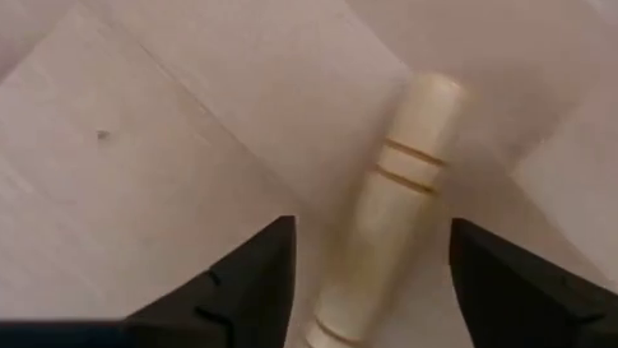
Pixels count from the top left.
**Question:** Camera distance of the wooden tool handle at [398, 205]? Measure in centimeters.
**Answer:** It's 10.8 cm away.

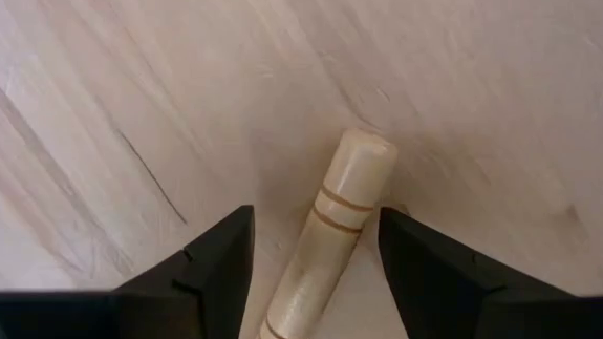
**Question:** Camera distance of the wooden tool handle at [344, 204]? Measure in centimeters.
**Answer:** It's 10.0 cm away.

